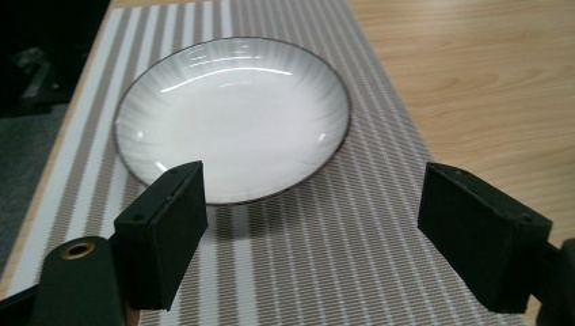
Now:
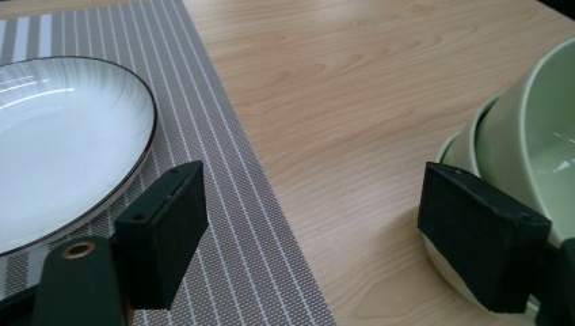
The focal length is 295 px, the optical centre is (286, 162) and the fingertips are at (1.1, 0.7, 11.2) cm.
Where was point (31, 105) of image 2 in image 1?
[225, 77]
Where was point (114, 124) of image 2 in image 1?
[296, 105]
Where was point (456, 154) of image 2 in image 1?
out of view
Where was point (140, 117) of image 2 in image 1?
[323, 102]
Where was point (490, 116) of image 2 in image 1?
out of view
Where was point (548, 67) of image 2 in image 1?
out of view
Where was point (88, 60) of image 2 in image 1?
[279, 43]
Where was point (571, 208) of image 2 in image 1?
out of view
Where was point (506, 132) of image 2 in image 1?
out of view
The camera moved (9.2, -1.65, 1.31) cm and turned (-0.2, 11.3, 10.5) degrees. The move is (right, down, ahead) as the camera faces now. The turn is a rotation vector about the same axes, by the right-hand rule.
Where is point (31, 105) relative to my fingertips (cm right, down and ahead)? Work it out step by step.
Match in image 1: (225, 77)
Lens distortion: small
Without the rotation = (225, 77) rotated by (0.2, -11.3, -10.5) degrees = (145, 89)
Shift in x = 145 - 31 = 114 px
Pixels from centre = 145 - 286 = -141 px
Depth = (focal length * move right - pixels from centre * move ahead) / shift = (295 * 9.2 - (-141) * 1.31) / 114 = (2714 - (-184.71)) / 114 = 2898.71 / 114 = 25.4 cm
Right of the camera ≈ -22.2 cm
Down from the camera ≈ -5.0 cm
Offset = (right, down, depth) - fingertips = (-22.2, -5.0, 25.4) - (1.1, 0.7, 11.2) = (-23.3, -5.7, 14.2) cm
If I closed now, would that point be between the fingertips? no
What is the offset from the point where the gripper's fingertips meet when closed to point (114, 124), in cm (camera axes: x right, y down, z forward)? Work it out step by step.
Match in image 1: (296, 105)
Lens distortion: small
Without the rotation = (296, 105) rotated by (0.2, -11.3, -10.5) degrees = (227, 107)
Shift in x = 227 - 114 = 113 px
Pixels from centre = 227 - 286 = -59 px
Depth = (focal length * move right - pixels from centre * move ahead) / shift = (295 * 9.2 - (-59) * 1.31) / 113 = (2714 - (-77.29)) / 113 = 2791.29 / 113 = 24.7 cm
Right of the camera = (x - centre x) * depth / focal length = (114 - 286) * 24.7 / 295 = -14.4 cm
Down from the camera = (y - centre y) * depth / focal length = (124 - 162) * 24.7 / 295 = -3.2 cm
Offset = (right, down, depth) - fingertips = (-14.4, -3.2, 24.7) - (1.1, 0.7, 11.2) = (-15.5, -3.9, 13.5) cm
If I closed now, would that point be between the fingertips? no
